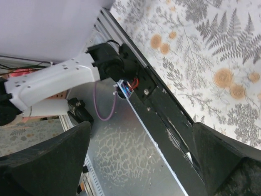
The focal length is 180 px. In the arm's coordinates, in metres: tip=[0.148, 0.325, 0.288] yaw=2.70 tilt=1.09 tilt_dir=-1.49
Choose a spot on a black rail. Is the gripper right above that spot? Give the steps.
Black rail: pixel (164, 120)
Spot straight below the gripper: (241, 111)
Error right in the picture ≈ -0.189 m
Error up in the picture ≈ -0.032 m
Picture right, in the arm's axes = (cos(yaw), sin(yaw)) = (cos(2.70), sin(2.70)) = (-0.904, 0.427)
Picture up, in the arm's axes = (-sin(yaw), cos(yaw)) = (-0.427, -0.904)
Move = error right × picture right + error up × picture up = -0.189 × (-0.904, 0.427) + (-0.032) × (-0.427, -0.904) = (0.185, -0.052) m
Goal = tip + move = (0.148, 0.325) + (0.185, -0.052) = (0.333, 0.273) m
Distance to move = √(0.185² + (-0.052)²) = 0.192 m
Lined up (within 0.02 m)? 0.192 ≥ 0.02, so no
